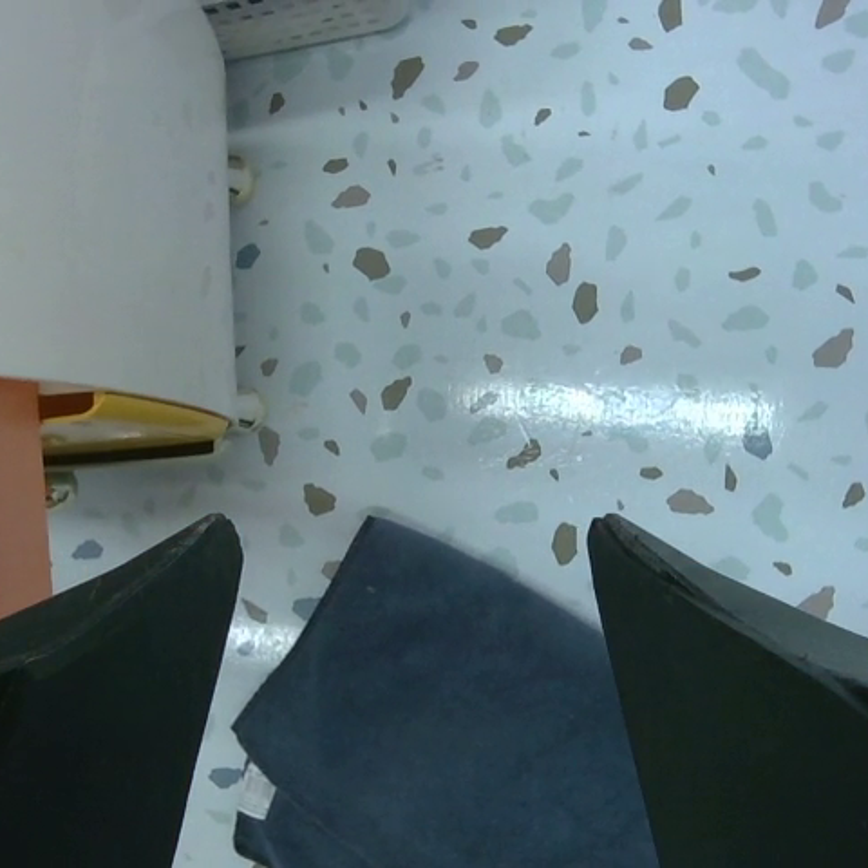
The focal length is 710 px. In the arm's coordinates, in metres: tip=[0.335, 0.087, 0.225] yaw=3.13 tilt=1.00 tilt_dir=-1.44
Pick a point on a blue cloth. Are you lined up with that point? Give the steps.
Blue cloth: at (436, 727)
Where the gripper would land if lowered straight down: (506, 527)
Gap right in the picture ≈ -0.035 m
Gap up in the picture ≈ -0.097 m
Picture right, in the arm's axes = (cos(yaw), sin(yaw)) = (cos(3.13), sin(3.13)) = (-1.000, 0.012)
Picture up, in the arm's axes = (-sin(yaw), cos(yaw)) = (-0.012, -1.000)
Move = gap right · picture right + gap up · picture up = -0.035 · (-1.000, 0.012) + (-0.097) · (-0.012, -1.000) = (0.036, 0.097) m
Goal = tip + move = (0.335, 0.087) + (0.036, 0.097) = (0.371, 0.184) m
Length of the move = √(0.036² + 0.097²) = 0.103 m
Lined up (within 0.02 m)? 0.103 ≥ 0.02, so no
